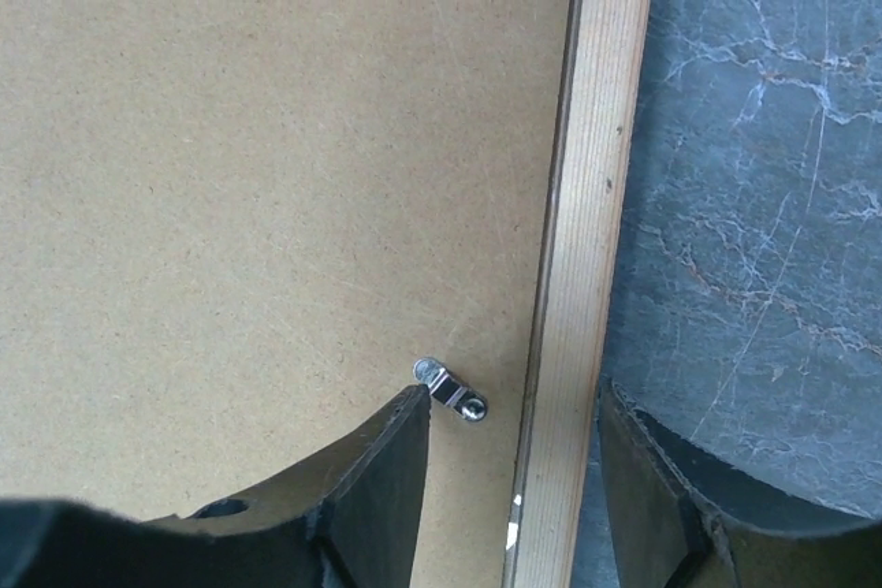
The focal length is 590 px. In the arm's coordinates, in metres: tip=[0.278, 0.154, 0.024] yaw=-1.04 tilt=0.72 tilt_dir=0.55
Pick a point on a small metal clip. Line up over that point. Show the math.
Small metal clip: at (464, 399)
Spot straight below the gripper: (515, 381)
Gap right in the image ≈ -0.013 m
Gap up in the image ≈ -0.005 m
Image right, in the arm's axes = (cos(yaw), sin(yaw)) = (cos(-1.04), sin(-1.04)) = (0.506, -0.862)
Image up, in the arm's axes = (-sin(yaw), cos(yaw)) = (0.862, 0.506)
Move = gap right × image right + gap up × image up = -0.013 × (0.506, -0.862) + (-0.005) × (0.862, 0.506) = (-0.011, 0.009) m
Goal = tip + move = (0.278, 0.154) + (-0.011, 0.009) = (0.267, 0.163) m
Distance to move = √((-0.011)² + 0.009²) = 0.014 m
Lined up before moving (within 0.02 m)? 0.014 < 0.02, so yes
